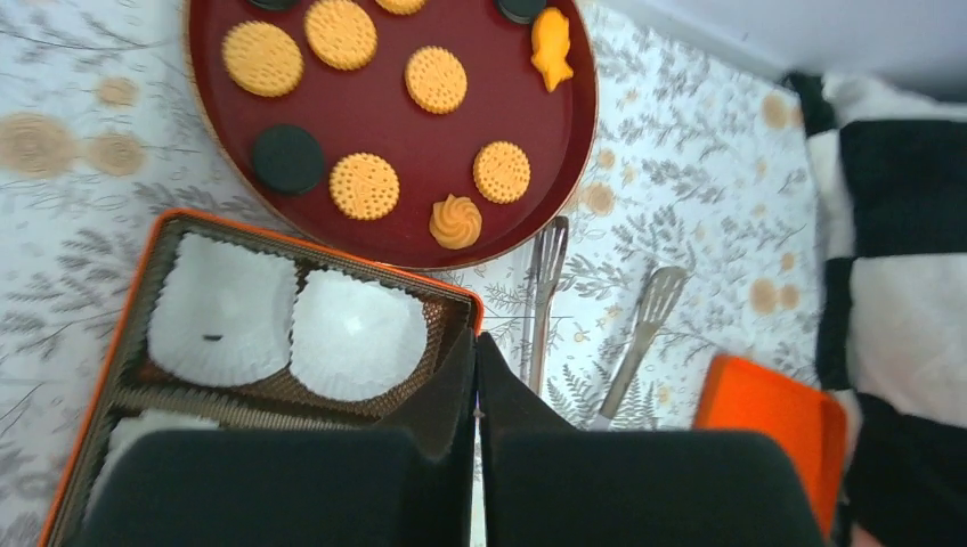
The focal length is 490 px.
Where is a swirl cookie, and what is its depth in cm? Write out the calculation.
Position in the image: (454, 219)
Edges: (451, 249), (459, 197)
Span in the image = √((459 − 451)² + (249 − 197)²) = 53 px
Actual span ≈ 4.0 cm
Depth = focal length × actual span / span in the image = 490 × 4.0 / 53 = 37.0 cm
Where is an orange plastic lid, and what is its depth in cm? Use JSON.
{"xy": [756, 401], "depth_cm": 50.3}
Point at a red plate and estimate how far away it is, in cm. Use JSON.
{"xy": [354, 107], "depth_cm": 35.7}
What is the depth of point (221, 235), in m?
0.303
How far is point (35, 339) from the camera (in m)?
0.283
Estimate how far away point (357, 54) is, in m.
0.352
